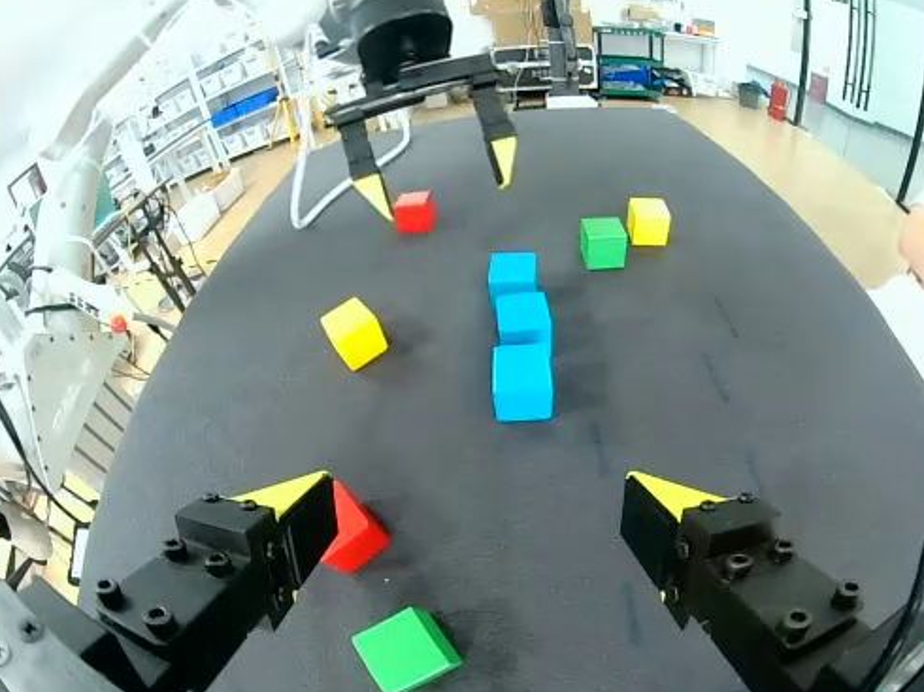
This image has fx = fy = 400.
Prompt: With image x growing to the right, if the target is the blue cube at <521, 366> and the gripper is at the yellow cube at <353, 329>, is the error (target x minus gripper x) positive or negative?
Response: positive

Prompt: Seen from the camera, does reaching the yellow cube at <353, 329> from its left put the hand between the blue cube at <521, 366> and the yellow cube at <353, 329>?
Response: no

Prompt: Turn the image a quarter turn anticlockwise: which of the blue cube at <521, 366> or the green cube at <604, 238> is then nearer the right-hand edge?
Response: the blue cube

